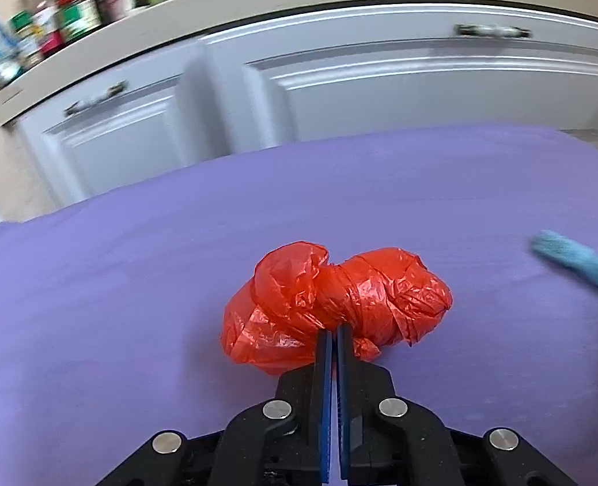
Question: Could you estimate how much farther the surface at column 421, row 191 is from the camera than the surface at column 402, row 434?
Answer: 17 centimeters.

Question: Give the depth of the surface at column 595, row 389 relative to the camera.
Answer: The surface at column 595, row 389 sits about 11 centimeters away.

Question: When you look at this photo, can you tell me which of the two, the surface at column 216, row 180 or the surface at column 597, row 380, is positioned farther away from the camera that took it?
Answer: The surface at column 216, row 180 is further.

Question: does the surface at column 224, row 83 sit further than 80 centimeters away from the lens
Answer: No.

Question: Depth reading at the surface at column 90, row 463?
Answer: 13 centimeters or so.

